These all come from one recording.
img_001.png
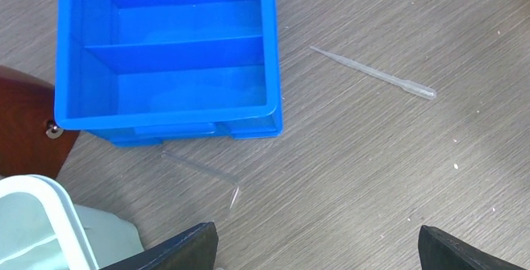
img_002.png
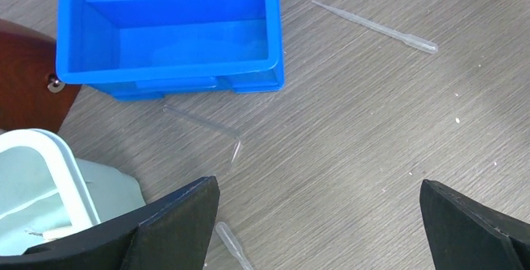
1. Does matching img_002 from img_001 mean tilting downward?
yes
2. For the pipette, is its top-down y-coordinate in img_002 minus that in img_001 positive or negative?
negative
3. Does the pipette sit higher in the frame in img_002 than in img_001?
yes
